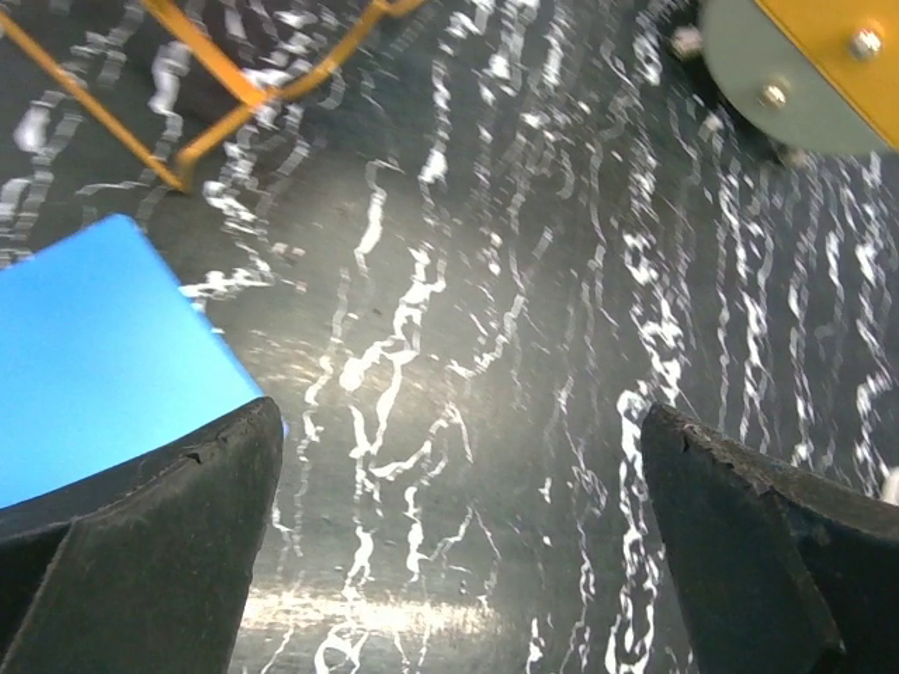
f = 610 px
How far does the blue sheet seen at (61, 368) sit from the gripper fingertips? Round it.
27 cm
